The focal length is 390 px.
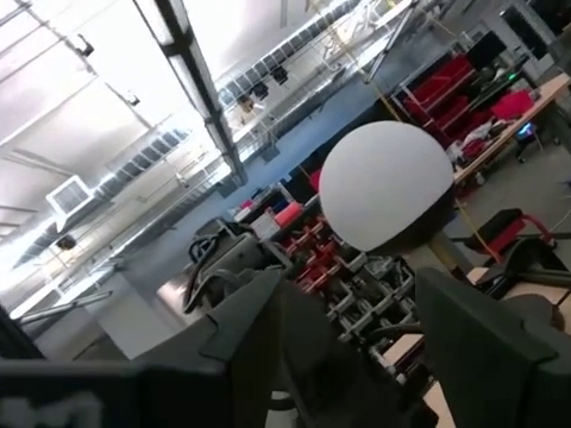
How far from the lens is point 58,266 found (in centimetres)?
447.9

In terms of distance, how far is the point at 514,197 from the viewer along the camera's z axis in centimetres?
350.6

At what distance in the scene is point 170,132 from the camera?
4.060 metres

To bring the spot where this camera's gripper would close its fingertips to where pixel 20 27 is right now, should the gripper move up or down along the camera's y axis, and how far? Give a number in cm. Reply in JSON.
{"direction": "up", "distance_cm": 115.1}

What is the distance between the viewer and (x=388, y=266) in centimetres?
226.4

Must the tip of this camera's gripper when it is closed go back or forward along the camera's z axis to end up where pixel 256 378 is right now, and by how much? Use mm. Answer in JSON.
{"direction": "back", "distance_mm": 33}

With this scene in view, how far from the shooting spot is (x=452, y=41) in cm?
497.5

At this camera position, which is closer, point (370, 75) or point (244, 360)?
point (244, 360)

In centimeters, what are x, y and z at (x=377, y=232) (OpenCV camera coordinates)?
(12.5, 2.5, 51.2)

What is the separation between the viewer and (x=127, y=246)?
502.7 cm

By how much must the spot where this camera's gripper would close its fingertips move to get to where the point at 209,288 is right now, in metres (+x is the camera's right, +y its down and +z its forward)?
(-0.077, 0.039, 0.198)

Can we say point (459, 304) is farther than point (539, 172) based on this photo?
No

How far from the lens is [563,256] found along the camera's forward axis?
84.06 inches

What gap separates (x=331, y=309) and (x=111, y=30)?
2.514 metres

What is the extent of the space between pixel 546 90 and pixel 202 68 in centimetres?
228.7

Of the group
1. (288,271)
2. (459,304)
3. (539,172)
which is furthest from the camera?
(539,172)

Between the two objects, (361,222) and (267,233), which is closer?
(361,222)

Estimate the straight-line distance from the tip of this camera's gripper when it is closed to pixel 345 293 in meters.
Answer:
2.226

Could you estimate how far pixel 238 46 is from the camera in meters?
3.955

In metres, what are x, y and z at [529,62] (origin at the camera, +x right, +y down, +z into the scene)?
(2.868, -1.781, 4.301)

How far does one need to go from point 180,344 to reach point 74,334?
5796 millimetres

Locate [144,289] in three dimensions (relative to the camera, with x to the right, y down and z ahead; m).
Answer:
(-1.836, 0.992, 5.174)

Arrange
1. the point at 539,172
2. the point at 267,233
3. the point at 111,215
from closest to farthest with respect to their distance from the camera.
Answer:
the point at 267,233 → the point at 539,172 → the point at 111,215

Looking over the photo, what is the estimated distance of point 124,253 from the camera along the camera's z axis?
5.185 meters

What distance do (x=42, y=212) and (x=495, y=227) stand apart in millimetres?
4117

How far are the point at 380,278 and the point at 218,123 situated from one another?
2.082 m

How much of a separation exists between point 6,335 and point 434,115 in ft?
15.450
